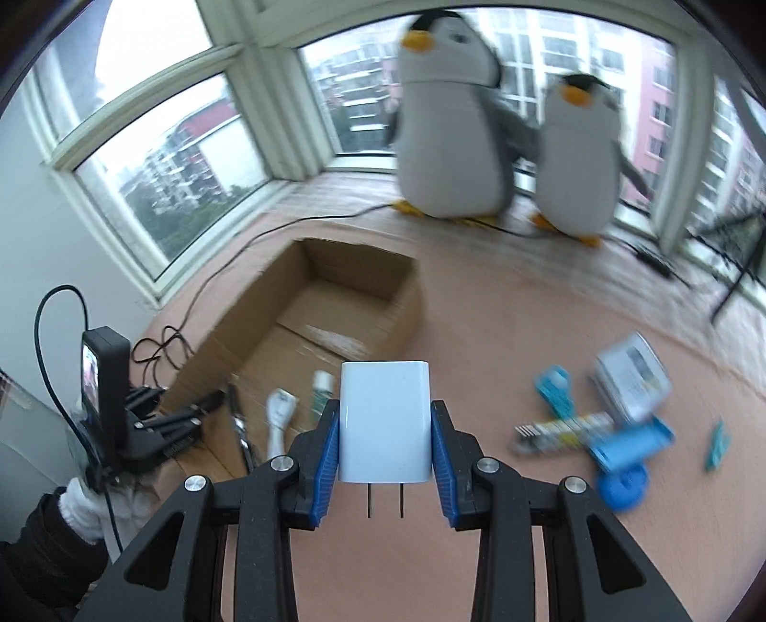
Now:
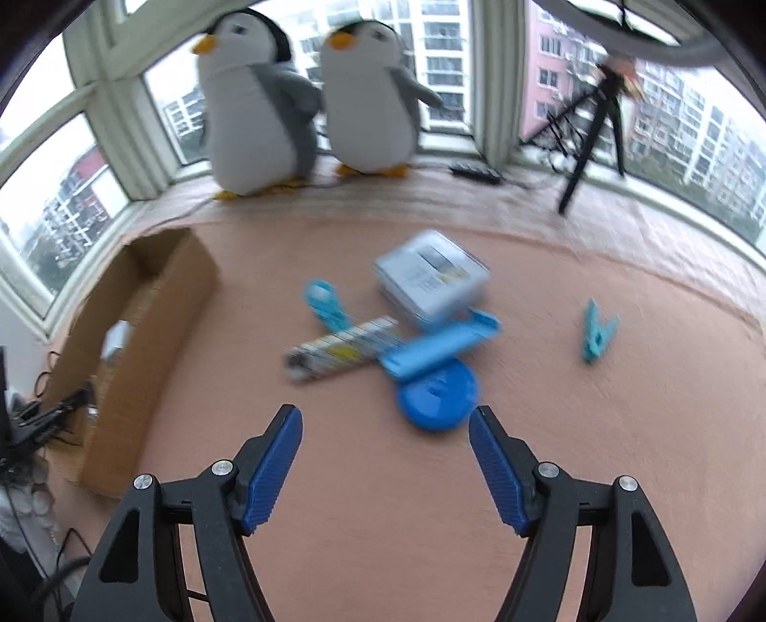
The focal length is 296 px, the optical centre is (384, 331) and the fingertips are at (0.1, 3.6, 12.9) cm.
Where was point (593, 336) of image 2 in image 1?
[717, 451]
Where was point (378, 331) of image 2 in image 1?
[598, 426]
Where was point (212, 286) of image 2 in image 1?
[418, 322]
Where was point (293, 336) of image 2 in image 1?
[514, 407]
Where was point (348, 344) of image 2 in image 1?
[574, 433]
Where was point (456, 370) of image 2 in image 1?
[638, 467]
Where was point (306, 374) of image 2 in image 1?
[531, 451]
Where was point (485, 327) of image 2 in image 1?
[662, 436]
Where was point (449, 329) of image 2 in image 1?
[640, 432]
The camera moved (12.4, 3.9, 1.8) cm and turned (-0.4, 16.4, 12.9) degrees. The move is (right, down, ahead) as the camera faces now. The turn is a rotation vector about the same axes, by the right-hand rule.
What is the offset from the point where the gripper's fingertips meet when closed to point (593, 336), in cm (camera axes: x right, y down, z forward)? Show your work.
In image 1: (717, 451)
Lens distortion: too large to triangulate
Depth by eye ≈ 18.4 cm
Right of the camera ≈ 16.0 cm
Down from the camera ≈ 0.4 cm
From the fingertips = (right, down, depth) - fingertips = (16.0, 0.4, 18.4) - (0.1, 3.6, 12.9) = (15.9, -3.2, 5.5) cm
Between the fingers? no
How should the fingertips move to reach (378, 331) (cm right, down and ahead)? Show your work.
In image 1: (598, 426)
Lens distortion: too large to triangulate
Depth by eye ≈ 19.8 cm
Right of the camera = (x - centre x) · depth / focal length = (378 - 384) · 19.8 / 296 = -0.4 cm
Down from the camera = (y - centre y) · depth / focal length = (331 - 331) · 19.8 / 296 = 0.0 cm
From the fingertips = (right, down, depth) - fingertips = (-0.4, 0.0, 19.8) - (0.1, 3.6, 12.9) = (-0.5, -3.6, 6.9) cm
Between the fingers? no
